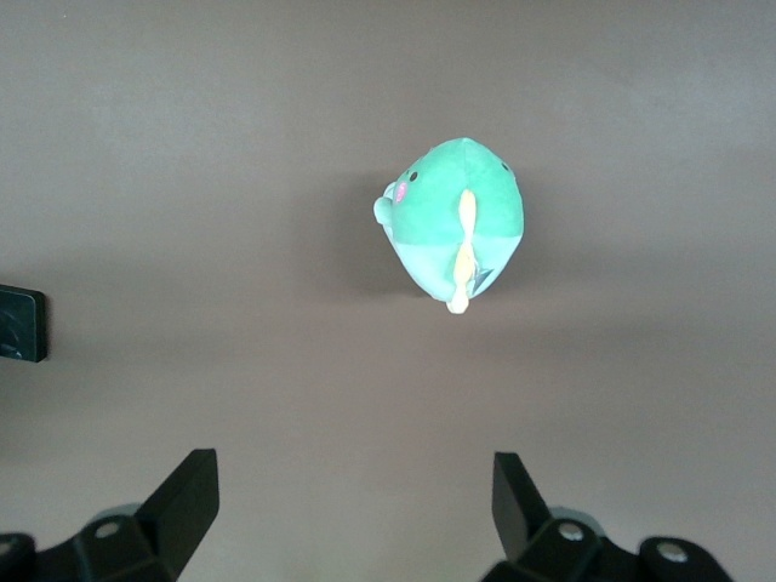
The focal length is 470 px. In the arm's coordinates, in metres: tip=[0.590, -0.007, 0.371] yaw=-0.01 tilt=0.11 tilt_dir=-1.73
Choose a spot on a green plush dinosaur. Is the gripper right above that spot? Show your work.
Green plush dinosaur: at (451, 212)
Spot straight below the gripper: (383, 271)
Gap right in the image ≈ 0.053 m
Gap up in the image ≈ 0.076 m
Image right, in the arm's axes = (cos(yaw), sin(yaw)) = (cos(-0.01), sin(-0.01)) = (1.000, -0.010)
Image up, in the arm's axes = (-sin(yaw), cos(yaw)) = (0.010, 1.000)
Move = gap right · image right + gap up · image up = 0.053 · (1.000, -0.010) + 0.076 · (0.010, 1.000) = (0.054, 0.075) m
Target = tip + move = (0.590, -0.007) + (0.054, 0.075) = (0.644, 0.068) m
Length of the move = √(0.054² + 0.075²) = 0.092 m
Lined up (within 0.02 m)? 0.092 ≥ 0.02, so no
